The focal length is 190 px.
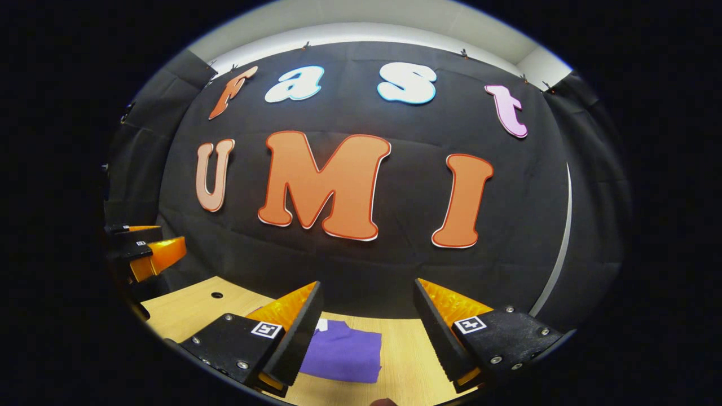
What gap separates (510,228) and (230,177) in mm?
387

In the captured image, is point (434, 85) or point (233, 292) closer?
point (434, 85)

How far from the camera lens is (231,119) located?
0.198m

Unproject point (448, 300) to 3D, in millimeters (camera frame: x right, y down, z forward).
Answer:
(57, 70, 95)

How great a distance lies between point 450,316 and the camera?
0.249 ft

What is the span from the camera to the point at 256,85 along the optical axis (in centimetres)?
20.0

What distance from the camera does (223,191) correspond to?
19.5cm

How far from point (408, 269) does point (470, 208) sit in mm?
110

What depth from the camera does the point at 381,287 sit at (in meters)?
0.212

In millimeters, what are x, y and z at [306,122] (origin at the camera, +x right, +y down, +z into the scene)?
(-67, -115, 187)

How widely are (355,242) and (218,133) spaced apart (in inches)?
11.43

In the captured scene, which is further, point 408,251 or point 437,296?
point 408,251

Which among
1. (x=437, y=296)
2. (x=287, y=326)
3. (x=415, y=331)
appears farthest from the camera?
(x=415, y=331)

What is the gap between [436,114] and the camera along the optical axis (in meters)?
0.176

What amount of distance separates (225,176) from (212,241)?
0.126m

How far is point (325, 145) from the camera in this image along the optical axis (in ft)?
0.592

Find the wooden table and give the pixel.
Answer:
[186,307]

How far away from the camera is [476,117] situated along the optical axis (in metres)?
0.171
